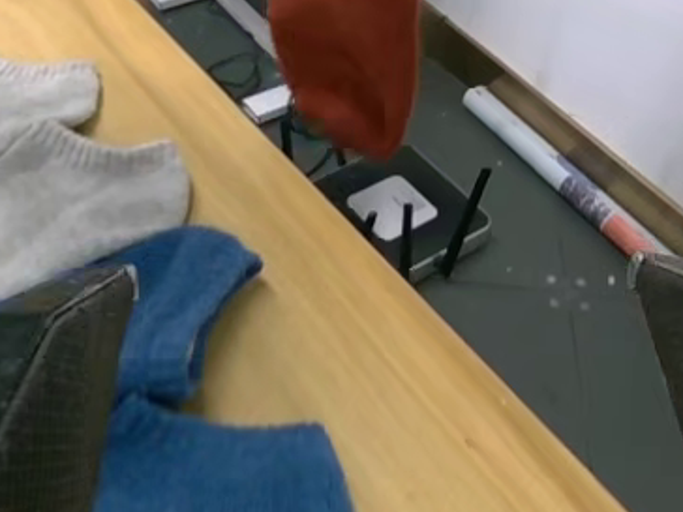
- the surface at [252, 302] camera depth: 11.7 in
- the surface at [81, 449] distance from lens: 3.3 in
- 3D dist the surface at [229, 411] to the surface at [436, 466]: 2.9 in
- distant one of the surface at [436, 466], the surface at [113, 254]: the surface at [113, 254]
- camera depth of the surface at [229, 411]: 10.4 in
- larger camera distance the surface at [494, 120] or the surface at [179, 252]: the surface at [494, 120]
